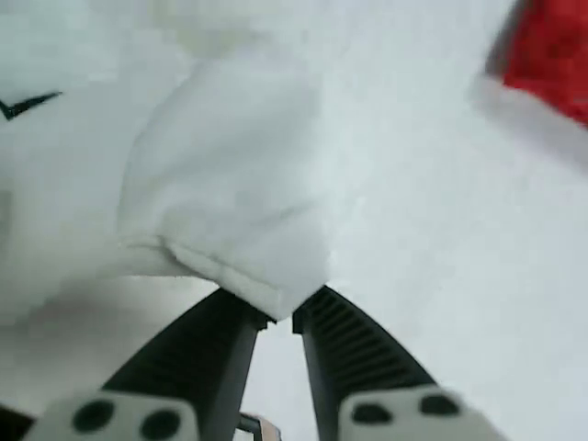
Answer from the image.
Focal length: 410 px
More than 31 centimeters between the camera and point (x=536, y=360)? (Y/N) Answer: N.
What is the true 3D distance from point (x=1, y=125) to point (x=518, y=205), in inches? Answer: 11 inches
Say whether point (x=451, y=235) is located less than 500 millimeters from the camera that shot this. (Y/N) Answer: Y.
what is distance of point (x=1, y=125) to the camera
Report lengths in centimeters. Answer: Looks like 20 centimeters.
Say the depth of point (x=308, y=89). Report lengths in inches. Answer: 8 inches.
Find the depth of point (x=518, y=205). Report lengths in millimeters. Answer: That's 224 millimeters.
